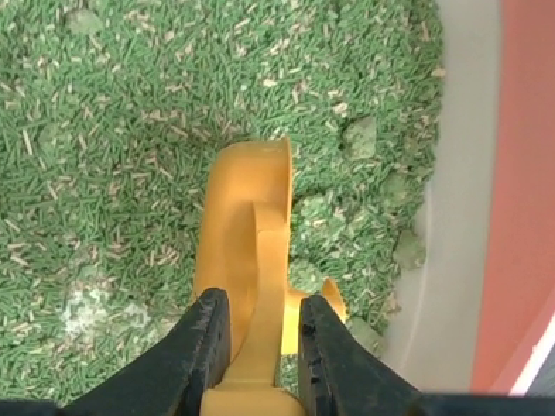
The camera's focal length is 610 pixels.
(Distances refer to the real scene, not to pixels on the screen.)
Going straight from the spot at (314, 368) to the spot at (31, 31) covers 0.210 m.
By my estimate, the spot at (461, 161) is 0.321 m from the camera.
The estimated distance from the spot at (209, 279) to the spot at (61, 240) is 0.115 m.
